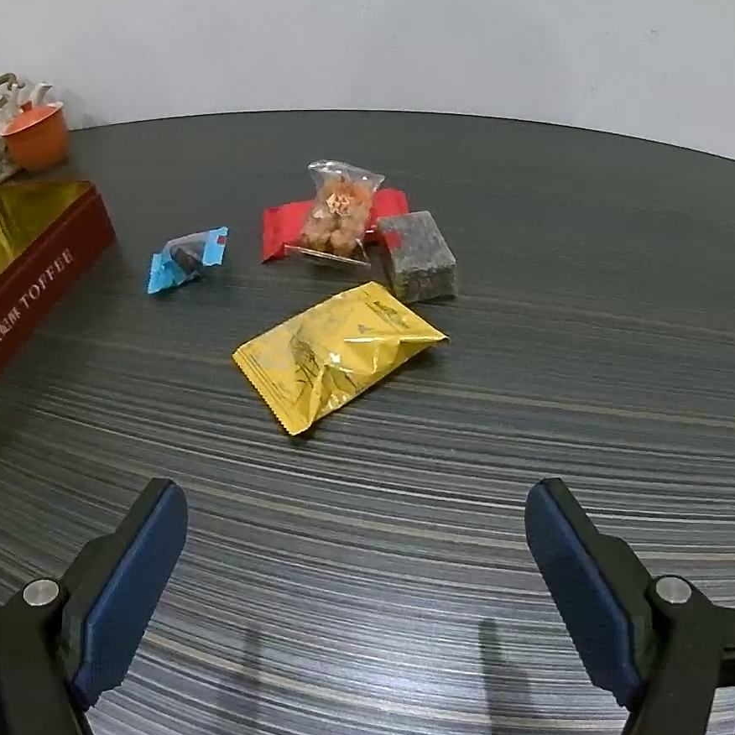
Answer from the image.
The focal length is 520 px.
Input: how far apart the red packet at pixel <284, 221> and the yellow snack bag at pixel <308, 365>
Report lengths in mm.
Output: 143
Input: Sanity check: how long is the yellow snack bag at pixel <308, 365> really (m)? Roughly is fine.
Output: 0.09
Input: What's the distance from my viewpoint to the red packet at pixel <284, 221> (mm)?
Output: 356
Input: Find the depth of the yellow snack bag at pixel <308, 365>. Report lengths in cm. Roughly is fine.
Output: 25
